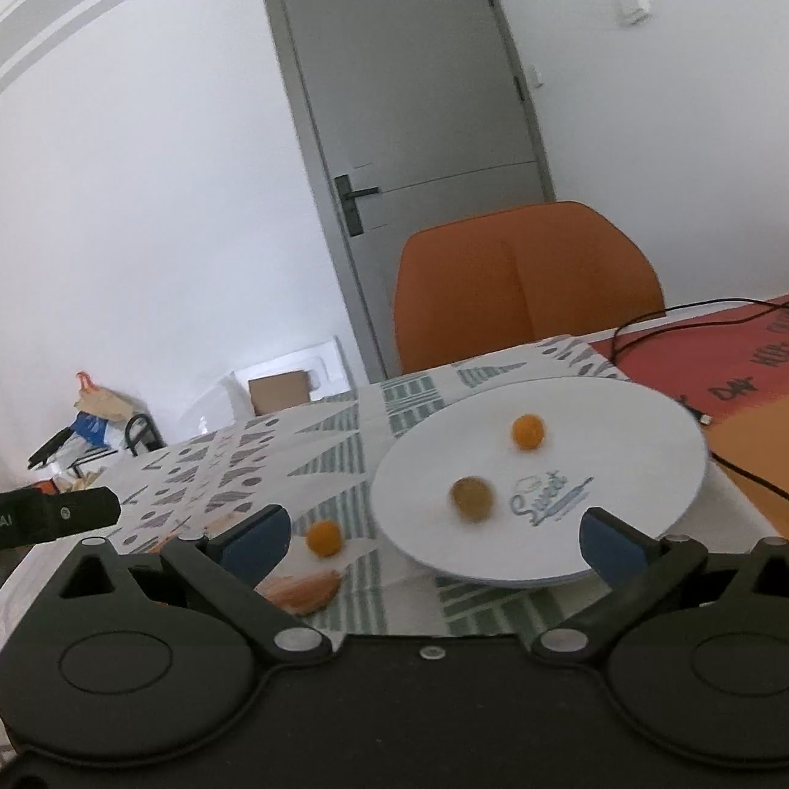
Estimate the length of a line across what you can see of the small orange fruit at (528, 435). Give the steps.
Real span ≈ 2.7 cm
Edge pixels: (528, 414), (528, 451)
Apparent span = 451 - 414 = 37 px
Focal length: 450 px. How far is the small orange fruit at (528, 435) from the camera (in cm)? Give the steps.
Depth = focal length * real span / apparent span = 450 * 2.7 / 37 = 32.8 cm
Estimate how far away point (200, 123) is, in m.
1.359
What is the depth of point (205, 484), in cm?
41.6
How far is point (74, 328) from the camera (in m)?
1.569
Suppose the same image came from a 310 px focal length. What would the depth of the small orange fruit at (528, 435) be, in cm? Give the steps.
Depth = focal length * real span / apparent span = 310 * 2.7 / 37 = 22.6 cm
